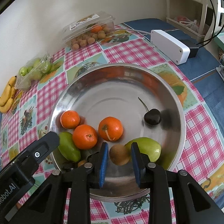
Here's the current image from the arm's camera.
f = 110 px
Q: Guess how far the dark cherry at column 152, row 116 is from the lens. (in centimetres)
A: It's 14.6 centimetres away.
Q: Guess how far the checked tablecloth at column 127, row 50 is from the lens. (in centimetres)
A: It's 24.1 centimetres away.
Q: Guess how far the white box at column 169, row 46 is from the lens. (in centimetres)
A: It's 18.0 centimetres away.
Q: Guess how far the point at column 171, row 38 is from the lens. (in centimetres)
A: It's 17.1 centimetres away.
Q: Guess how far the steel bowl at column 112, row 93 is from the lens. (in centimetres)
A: It's 20.0 centimetres away.
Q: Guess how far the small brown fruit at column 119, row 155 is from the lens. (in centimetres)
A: It's 11.3 centimetres away.
